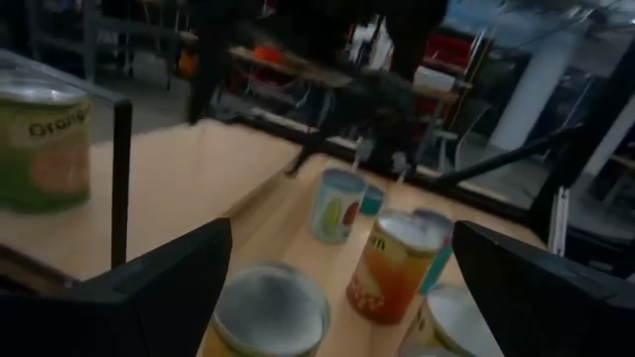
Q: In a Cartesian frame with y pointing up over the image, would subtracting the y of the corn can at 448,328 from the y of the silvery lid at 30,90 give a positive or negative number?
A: Positive
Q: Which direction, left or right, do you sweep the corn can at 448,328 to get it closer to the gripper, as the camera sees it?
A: Left
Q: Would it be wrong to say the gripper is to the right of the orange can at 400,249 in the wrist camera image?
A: Yes
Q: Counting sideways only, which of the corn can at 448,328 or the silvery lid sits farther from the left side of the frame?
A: The corn can
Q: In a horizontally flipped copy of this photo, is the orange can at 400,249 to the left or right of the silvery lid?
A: Left
